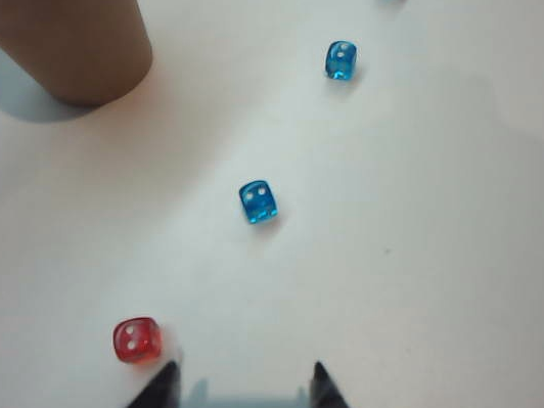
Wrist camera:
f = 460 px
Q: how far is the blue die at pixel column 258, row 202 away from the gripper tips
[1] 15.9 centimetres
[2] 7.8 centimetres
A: [2]
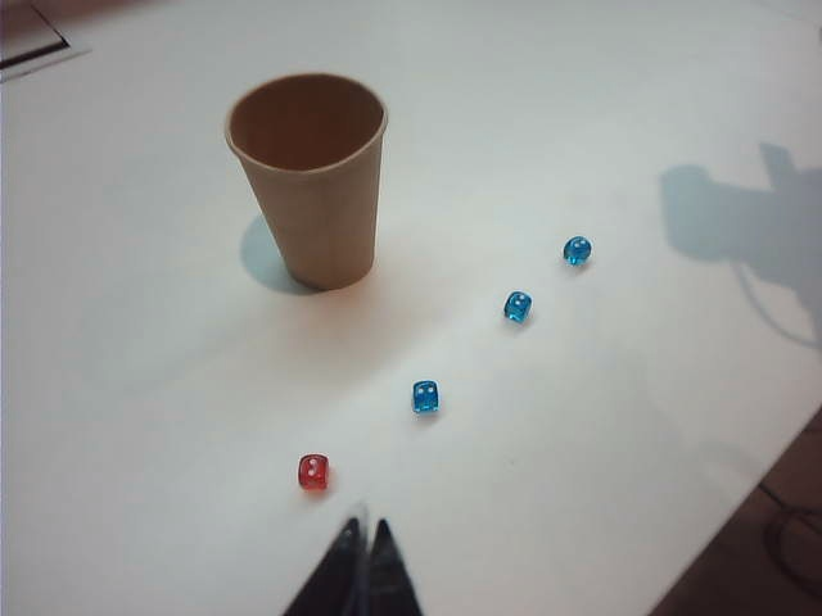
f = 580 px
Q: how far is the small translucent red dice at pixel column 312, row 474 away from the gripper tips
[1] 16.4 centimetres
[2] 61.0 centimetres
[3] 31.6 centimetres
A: [1]
